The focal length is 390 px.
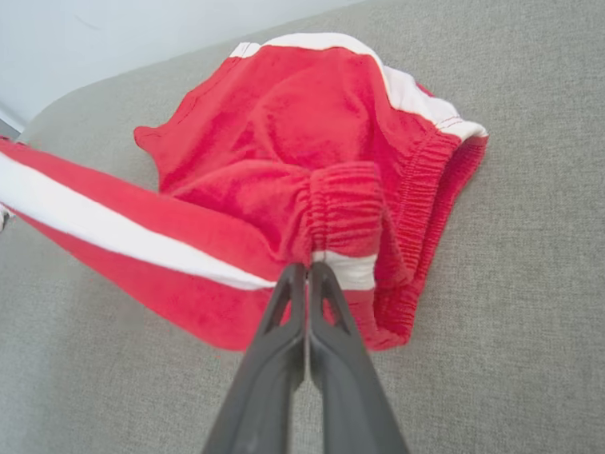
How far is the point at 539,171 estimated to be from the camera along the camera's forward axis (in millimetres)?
184

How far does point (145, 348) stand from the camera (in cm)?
24.8

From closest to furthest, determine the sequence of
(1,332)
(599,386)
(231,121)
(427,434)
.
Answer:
(599,386), (427,434), (231,121), (1,332)

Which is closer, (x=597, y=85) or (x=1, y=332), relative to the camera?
(x=597, y=85)

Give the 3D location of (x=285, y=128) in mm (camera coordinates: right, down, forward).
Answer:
(-11, -63, 254)

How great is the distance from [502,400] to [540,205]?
8.8 cm

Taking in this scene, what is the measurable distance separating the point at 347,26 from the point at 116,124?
253 millimetres

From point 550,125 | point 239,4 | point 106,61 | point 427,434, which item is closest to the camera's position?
point 427,434

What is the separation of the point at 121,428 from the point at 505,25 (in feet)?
1.141

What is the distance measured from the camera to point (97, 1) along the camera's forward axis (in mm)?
616

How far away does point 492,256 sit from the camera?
175 millimetres

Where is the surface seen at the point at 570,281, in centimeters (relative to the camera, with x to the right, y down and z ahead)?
(11.1, 2.3, 15.7)

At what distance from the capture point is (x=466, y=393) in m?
0.158

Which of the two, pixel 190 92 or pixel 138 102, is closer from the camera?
pixel 190 92

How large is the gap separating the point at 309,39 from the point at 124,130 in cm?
21.3

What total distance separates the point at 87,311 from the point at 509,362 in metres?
0.274

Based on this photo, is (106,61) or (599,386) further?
(106,61)

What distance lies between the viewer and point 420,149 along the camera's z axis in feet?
0.610

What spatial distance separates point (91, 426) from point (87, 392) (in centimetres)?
2.2

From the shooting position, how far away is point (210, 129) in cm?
30.1

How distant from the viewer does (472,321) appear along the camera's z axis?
167 millimetres

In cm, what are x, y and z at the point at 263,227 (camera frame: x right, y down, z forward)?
(-1.3, 0.0, 13.0)

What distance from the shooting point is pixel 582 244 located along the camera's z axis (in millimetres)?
161
